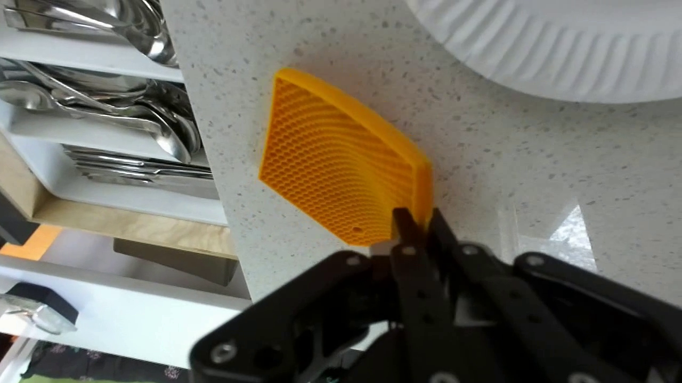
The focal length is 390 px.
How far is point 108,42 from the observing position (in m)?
0.395

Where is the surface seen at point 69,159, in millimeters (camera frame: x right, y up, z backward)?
(-403, 49, -574)

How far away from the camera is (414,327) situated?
0.085 meters

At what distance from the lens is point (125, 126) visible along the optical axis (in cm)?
46.9

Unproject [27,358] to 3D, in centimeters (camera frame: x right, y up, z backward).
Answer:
(-151.9, -80.0, -188.0)

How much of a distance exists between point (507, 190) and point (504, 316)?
184mm

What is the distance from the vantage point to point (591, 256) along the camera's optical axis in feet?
0.990

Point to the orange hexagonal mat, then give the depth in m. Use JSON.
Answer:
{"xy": [330, 165], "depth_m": 0.222}

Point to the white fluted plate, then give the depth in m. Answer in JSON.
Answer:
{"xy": [575, 61], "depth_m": 0.176}

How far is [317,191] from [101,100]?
0.346 m

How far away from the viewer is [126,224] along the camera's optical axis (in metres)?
0.559

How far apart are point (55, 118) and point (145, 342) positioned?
1.086m

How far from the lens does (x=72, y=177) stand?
0.587m

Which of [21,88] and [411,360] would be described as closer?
[411,360]

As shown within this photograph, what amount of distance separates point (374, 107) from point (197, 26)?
0.331 feet

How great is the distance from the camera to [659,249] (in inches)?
11.11

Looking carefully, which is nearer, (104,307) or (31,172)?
(31,172)

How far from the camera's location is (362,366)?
0.083m

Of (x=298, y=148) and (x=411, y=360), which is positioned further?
(x=298, y=148)
